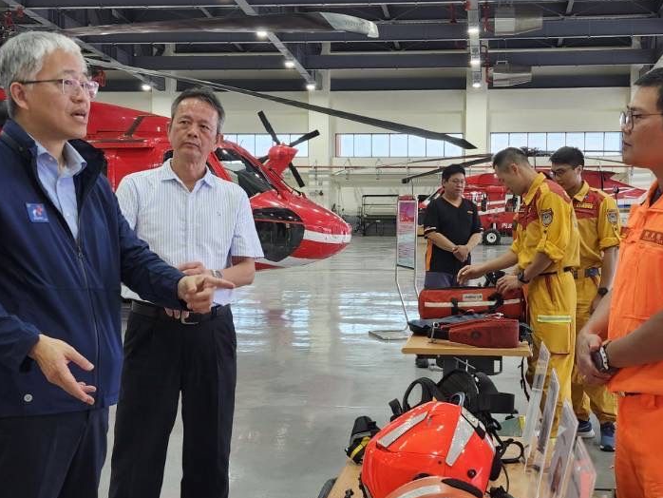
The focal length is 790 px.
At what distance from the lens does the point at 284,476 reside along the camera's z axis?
4.24 meters

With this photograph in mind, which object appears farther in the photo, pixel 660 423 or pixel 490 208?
pixel 490 208

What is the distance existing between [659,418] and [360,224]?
2716 cm

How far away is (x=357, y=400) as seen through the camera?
18.9 feet

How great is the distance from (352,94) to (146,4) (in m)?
12.3

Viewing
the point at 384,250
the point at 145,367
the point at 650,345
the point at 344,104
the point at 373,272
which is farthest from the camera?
the point at 344,104

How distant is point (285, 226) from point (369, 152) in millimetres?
19555

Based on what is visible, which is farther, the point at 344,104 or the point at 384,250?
the point at 344,104

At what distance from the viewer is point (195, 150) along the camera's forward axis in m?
3.03

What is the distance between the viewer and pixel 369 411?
215 inches

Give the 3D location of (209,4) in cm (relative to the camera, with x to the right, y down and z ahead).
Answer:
(-246, -499, 1660)

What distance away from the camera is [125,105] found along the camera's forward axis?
28944mm

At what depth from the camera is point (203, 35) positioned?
2003 centimetres

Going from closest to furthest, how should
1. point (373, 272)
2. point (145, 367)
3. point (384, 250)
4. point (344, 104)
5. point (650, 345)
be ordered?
point (650, 345), point (145, 367), point (373, 272), point (384, 250), point (344, 104)

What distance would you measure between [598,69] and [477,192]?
293 inches

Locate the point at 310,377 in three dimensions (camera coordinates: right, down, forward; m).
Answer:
(-0.17, 1.07, 6.53)

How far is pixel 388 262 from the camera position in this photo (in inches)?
725

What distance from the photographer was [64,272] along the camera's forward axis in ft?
6.67

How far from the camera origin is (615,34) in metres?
18.2

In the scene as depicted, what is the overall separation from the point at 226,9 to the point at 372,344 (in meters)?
12.4

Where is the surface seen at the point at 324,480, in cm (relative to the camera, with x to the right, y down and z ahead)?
(-3, 123, 415)

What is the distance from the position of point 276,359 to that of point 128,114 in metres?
4.06

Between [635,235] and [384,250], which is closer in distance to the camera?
[635,235]
